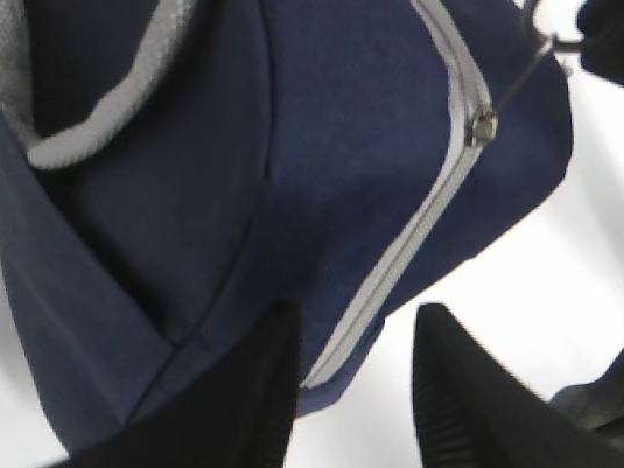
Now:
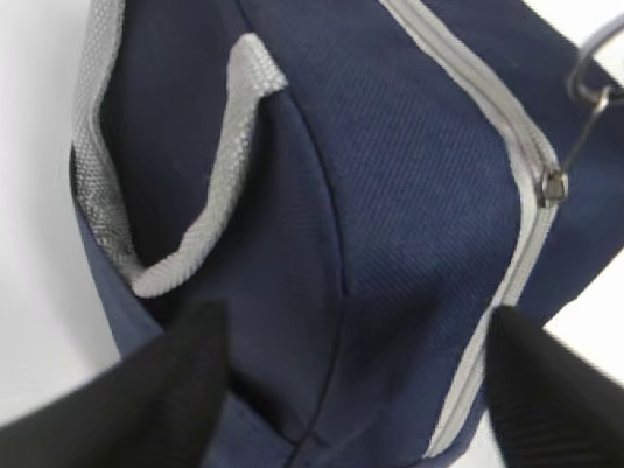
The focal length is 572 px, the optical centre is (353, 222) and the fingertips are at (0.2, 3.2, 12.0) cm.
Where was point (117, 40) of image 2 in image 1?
out of view
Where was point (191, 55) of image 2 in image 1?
out of view
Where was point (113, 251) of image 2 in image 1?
[10, 117]
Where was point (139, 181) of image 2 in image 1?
[55, 51]
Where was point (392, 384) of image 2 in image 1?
[289, 295]
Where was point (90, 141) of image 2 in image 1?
out of view
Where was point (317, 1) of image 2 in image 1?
out of view
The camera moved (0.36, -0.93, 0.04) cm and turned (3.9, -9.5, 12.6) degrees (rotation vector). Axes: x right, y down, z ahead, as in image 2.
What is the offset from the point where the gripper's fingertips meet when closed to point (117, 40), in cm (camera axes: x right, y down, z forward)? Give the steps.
Same point in image 1: out of view, so can't triangulate
Depth ≈ 20.5 cm
Right of the camera = (x - centre x) × depth / focal length = (117 - 353) × 20.5 / 572 = -8.5 cm
Down from the camera = (y - centre y) × depth / focal length = (40 - 222) × 20.5 / 572 = -6.5 cm
Offset = (right, down, depth) - fingertips = (-8.5, -6.5, 20.5) - (0.2, 3.2, 12.0) = (-8.7, -9.7, 8.5) cm
Between the fingers? no
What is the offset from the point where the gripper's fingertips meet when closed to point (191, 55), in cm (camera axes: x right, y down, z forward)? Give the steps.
Same point in image 1: out of view, so can't triangulate
Depth ≈ 18.0 cm
Right of the camera = (x - centre x) × depth / focal length = (191 - 353) × 18.0 / 572 = -5.1 cm
Down from the camera = (y - centre y) × depth / focal length = (55 - 222) × 18.0 / 572 = -5.3 cm
Offset = (right, down, depth) - fingertips = (-5.1, -5.3, 18.0) - (0.2, 3.2, 12.0) = (-5.3, -8.5, 6.0) cm
Between the fingers? no
